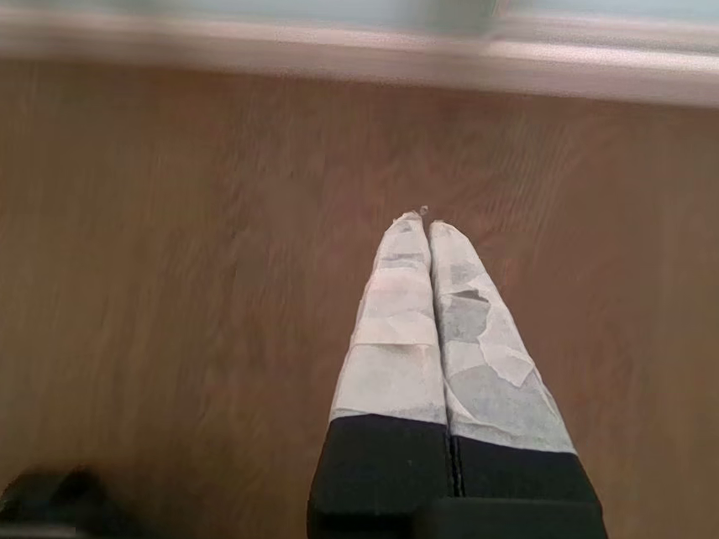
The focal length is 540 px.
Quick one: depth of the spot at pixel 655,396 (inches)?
About 26.7 inches

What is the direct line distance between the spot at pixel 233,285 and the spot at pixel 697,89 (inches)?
About 26.1 inches

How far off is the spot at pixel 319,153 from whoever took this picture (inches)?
About 28.7 inches

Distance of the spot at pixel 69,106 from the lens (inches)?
About 29.4 inches

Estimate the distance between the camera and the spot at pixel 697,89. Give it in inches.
About 27.4 inches

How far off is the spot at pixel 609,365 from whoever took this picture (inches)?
About 26.8 inches

